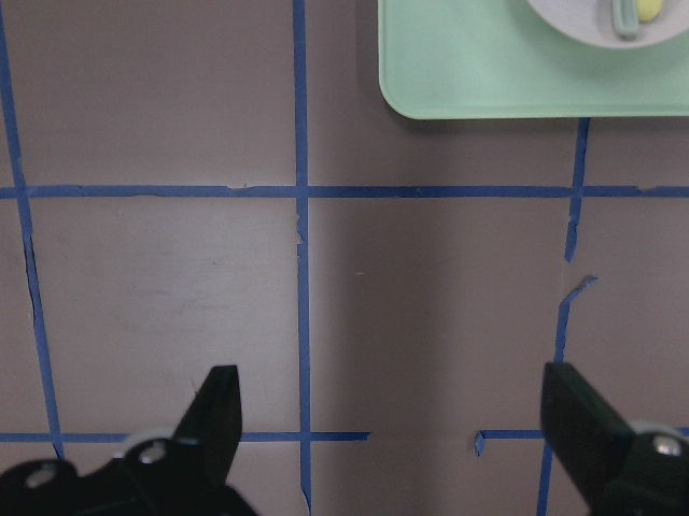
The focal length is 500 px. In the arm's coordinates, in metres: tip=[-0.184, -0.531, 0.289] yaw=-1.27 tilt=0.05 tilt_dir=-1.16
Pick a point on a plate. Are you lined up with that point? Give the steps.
Plate: pixel (585, 20)
Spot straight below the gripper: (358, 234)
Error right in the picture ≈ 0.183 m
Error up in the picture ≈ 0.169 m
Picture right, in the arm's axes = (cos(yaw), sin(yaw)) = (cos(-1.27), sin(-1.27)) = (0.296, -0.955)
Picture up, in the arm's axes = (-sin(yaw), cos(yaw)) = (0.955, 0.296)
Move = error right × picture right + error up × picture up = 0.183 × (0.296, -0.955) + 0.169 × (0.955, 0.296) = (0.216, -0.125) m
Target = tip + move = (-0.184, -0.531) + (0.216, -0.125) = (0.032, -0.656) m
Length of the move = √(0.216² + (-0.125)²) = 0.250 m
Lined up (within 0.02 m)? 0.250 ≥ 0.02, so no
